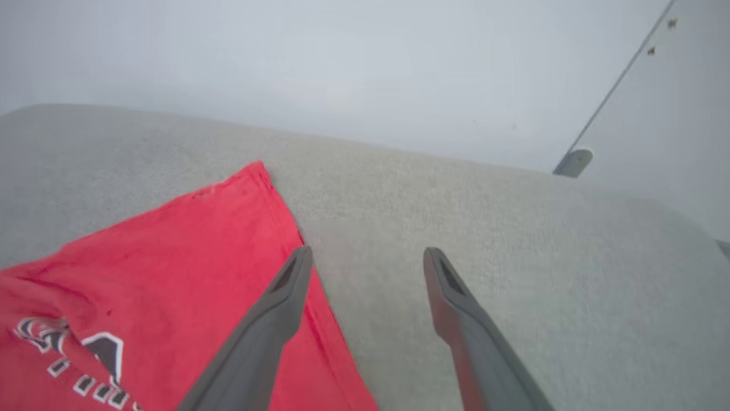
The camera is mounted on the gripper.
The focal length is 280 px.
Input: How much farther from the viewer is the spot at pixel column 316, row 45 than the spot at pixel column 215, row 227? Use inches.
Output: 6 in
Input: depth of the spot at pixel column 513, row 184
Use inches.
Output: 13 in
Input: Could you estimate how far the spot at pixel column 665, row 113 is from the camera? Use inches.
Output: 17 in
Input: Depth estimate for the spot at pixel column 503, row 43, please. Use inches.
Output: 15 in
